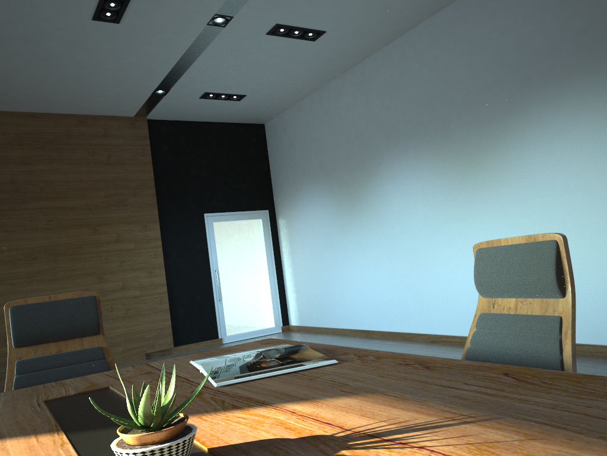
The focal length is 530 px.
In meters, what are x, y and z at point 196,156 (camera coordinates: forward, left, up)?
(8.68, 1.77, 1.58)

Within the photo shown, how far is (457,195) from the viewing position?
5.83m

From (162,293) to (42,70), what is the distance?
3.51m

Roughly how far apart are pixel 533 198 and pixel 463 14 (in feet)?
6.93

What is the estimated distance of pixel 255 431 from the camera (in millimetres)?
1049

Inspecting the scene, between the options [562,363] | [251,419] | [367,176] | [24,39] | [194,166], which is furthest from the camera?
[194,166]

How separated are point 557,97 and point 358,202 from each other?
3.09 metres

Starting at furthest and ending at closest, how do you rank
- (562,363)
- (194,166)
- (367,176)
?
(194,166) → (367,176) → (562,363)

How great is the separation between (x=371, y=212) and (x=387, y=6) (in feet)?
8.47

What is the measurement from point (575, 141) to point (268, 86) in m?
4.30

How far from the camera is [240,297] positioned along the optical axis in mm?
8904

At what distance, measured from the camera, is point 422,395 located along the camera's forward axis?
1165 millimetres

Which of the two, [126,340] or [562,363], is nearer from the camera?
[562,363]

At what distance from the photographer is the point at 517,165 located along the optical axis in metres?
5.16

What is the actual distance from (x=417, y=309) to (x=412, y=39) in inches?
127

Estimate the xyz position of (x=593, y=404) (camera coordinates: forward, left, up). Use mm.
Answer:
(961, -530, -278)

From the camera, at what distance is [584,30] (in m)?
4.49

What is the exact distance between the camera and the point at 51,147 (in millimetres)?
7454

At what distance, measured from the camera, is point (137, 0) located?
4830 mm

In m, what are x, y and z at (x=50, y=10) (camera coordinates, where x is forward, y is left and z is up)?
(4.81, 2.32, 2.21)

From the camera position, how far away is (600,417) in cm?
89

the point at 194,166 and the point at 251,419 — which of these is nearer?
the point at 251,419

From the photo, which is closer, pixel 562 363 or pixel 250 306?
pixel 562 363
